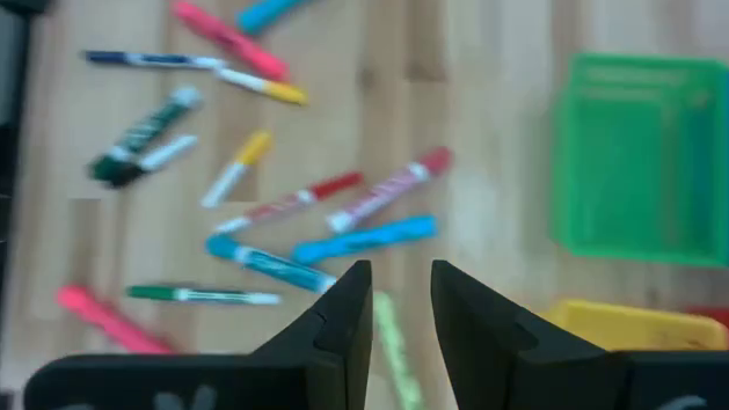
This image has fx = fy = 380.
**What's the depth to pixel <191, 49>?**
36 centimetres

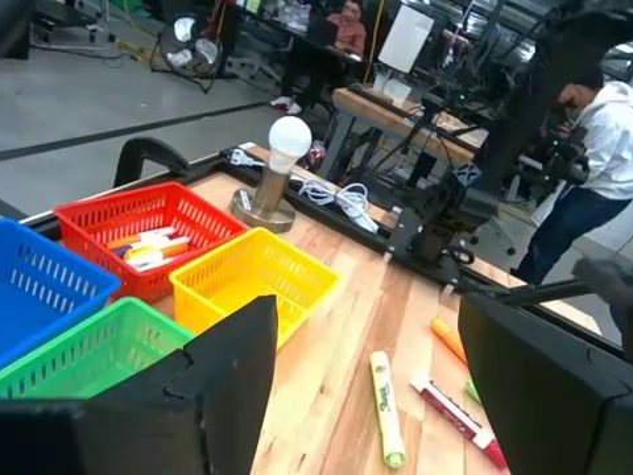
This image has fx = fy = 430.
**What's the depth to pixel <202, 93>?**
416 centimetres

